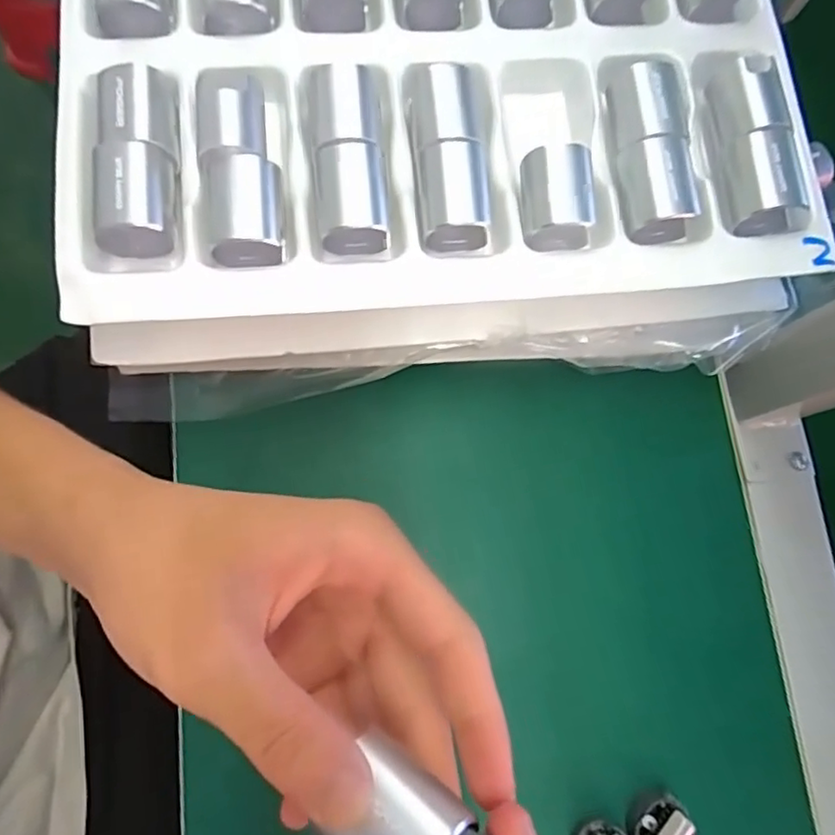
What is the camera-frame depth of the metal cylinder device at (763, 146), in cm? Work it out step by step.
Edge pixels: (733, 57), (771, 235)
Real span across the line of sight ~ 7.9 cm
Apparent span = sqrt((771 - 733)**2 + (235 - 57)**2) = 182 px
Focal length ~ 620 px
Depth = focal length * real span / apparent span = 620 * 7.9 / 182 = 26.9 cm
